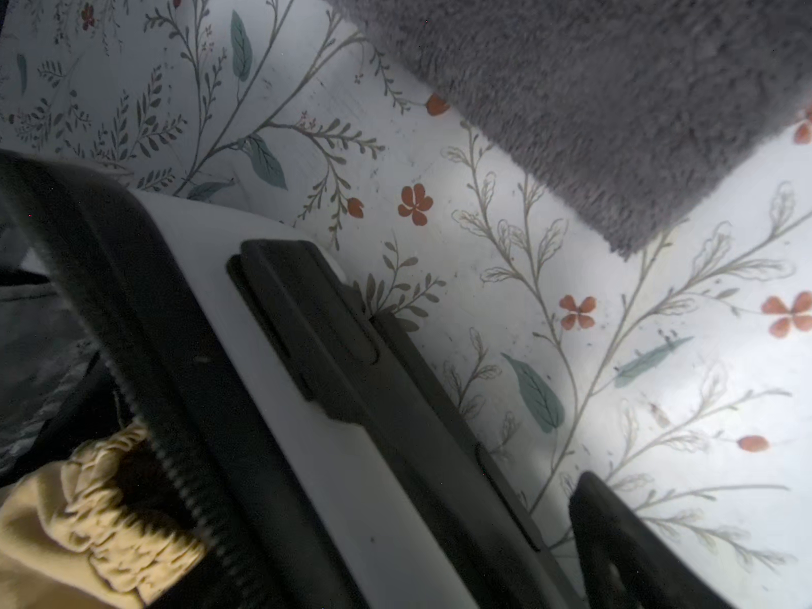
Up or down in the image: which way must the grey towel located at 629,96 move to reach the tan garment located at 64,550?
down
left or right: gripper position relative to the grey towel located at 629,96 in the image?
left
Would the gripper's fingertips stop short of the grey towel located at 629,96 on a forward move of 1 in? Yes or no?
yes
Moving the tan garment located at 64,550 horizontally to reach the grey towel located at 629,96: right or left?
right
